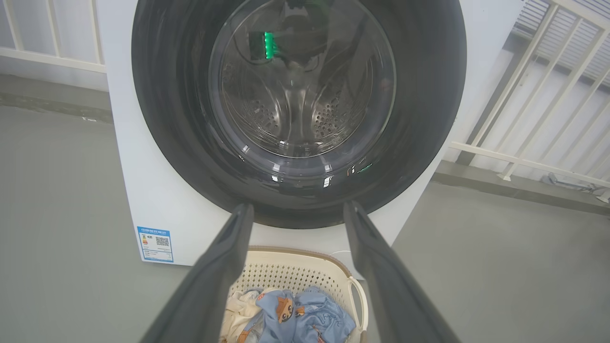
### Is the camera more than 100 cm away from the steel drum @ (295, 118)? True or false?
false

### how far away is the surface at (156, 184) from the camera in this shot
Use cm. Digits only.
45

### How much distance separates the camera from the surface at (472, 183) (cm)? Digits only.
148

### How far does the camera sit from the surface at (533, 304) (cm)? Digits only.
75

